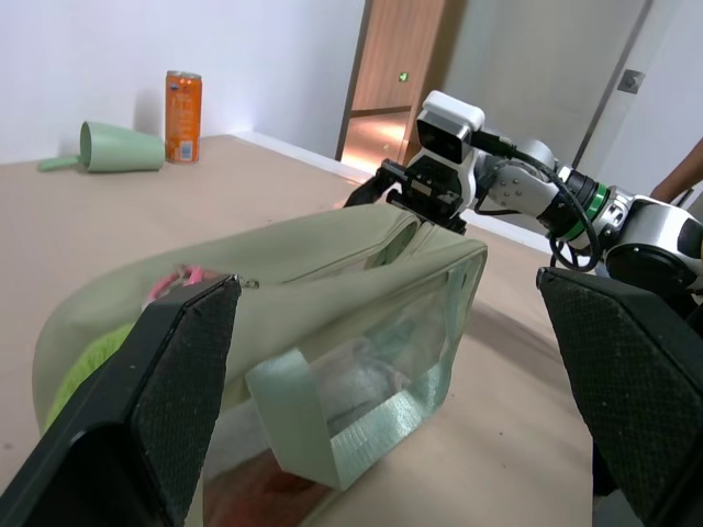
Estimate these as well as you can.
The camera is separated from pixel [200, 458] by 75 mm.
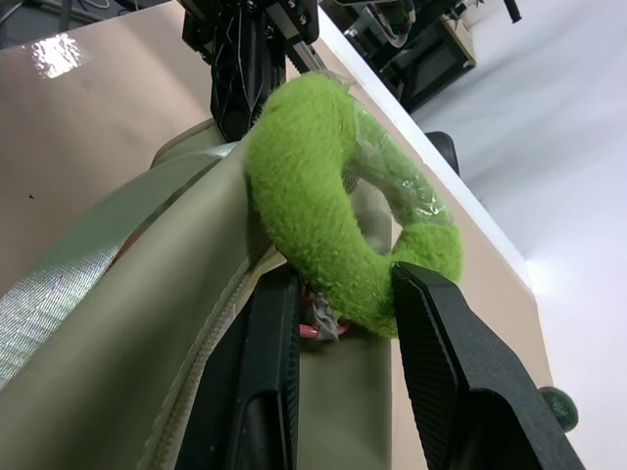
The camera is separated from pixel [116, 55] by 291 mm.
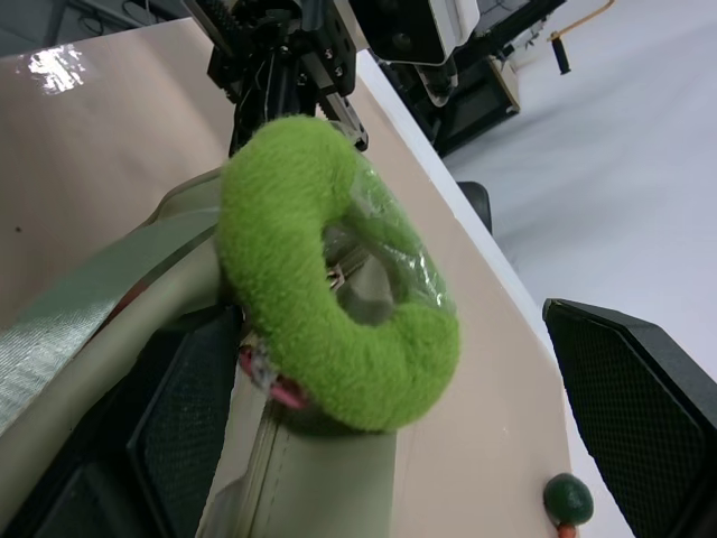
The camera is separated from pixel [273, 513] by 95 mm.
